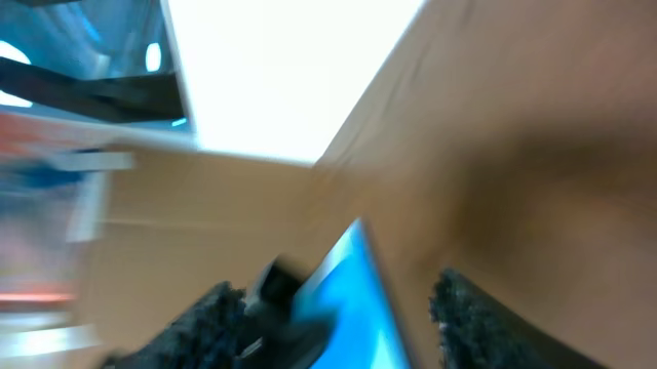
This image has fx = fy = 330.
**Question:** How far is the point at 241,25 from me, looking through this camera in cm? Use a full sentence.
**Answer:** Judging by eye, the point at 241,25 is 51.8 cm from the camera.

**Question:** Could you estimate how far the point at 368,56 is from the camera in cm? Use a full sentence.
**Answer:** The scene depth at the point at 368,56 is 57.0 cm.

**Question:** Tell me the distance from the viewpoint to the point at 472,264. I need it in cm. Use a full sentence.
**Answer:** In camera coordinates, the point at 472,264 has a depth of 31.4 cm.

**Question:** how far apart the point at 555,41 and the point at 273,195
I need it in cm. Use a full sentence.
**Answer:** The estimated distance from the point at 273,195 to the point at 555,41 is 79.6 cm.

